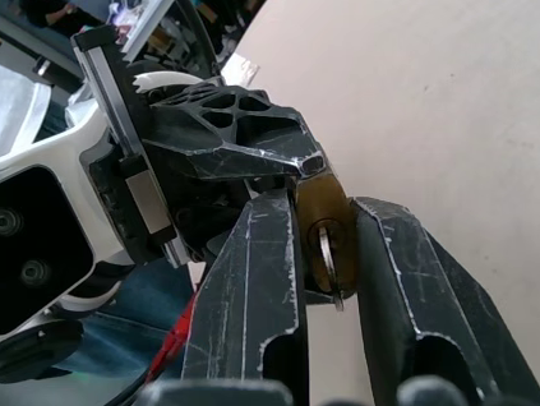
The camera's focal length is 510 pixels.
The estimated distance from the thin silvery metal key at (324, 261) to the spot at pixel (497, 106) is 0.176 meters.
Of the thin silvery metal key at (324, 261) and the spot at pixel (100, 249), the more remote from the camera is the spot at pixel (100, 249).
Given the spot at pixel (35, 160) and the spot at pixel (203, 304), the farther one from the lens is the spot at pixel (35, 160).
In camera coordinates, the spot at pixel (484, 314) has a depth of 0.067 meters.
The spot at pixel (497, 106) is farther from the camera than the spot at pixel (498, 263) by 0.040 meters.
The camera is separated from the spot at pixel (458, 187) by 0.228 meters.
